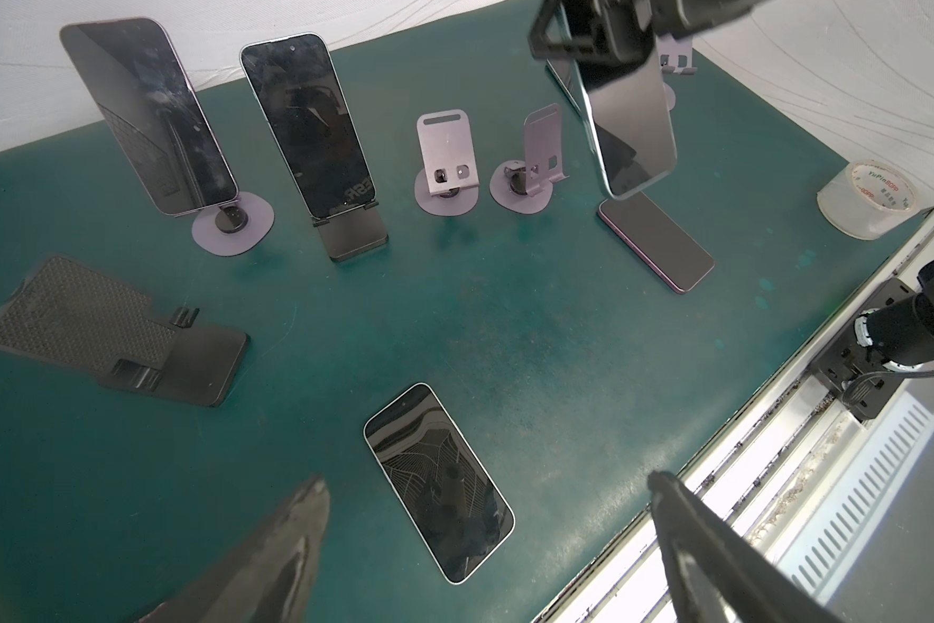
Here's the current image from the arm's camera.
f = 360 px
Input: Measured directly from the gripper's fingertips, is the purple stand at (224, 245) at most 700 millimetres away?
1. Yes 2. No
Output: 1
Input: Going by the photo, to move the purple stand at (224, 245) to where the phone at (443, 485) is, would you go right or left?
1. right 2. left
Output: 1
Input: If the robot picked up the phone and carried it over to the purple stand at (224, 245), would it move up or down in the image?
1. up 2. down
Output: 1
